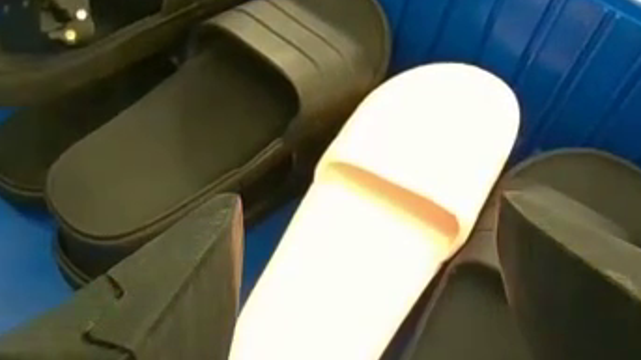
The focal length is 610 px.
If a wiper moved rightward across the whole photo, which would it pass later, the black slide at (236, 124) or the pale pink slide at (413, 161)? The pale pink slide.
If I exchange the positions of the black slide at (236, 124) and the pale pink slide at (413, 161), which way does the black slide at (236, 124) travel in this photo, right or left? Right.
